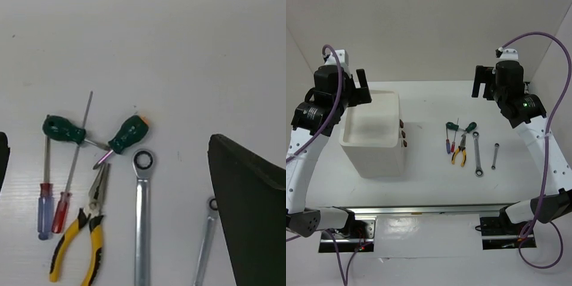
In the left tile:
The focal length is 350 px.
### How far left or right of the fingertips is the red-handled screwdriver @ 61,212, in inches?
3in left

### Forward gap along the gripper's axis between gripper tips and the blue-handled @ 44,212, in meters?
0.10m

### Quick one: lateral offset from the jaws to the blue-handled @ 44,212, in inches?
4in left

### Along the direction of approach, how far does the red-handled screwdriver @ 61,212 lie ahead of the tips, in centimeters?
10cm

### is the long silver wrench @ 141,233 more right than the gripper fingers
Yes

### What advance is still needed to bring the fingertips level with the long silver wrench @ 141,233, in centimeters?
8cm

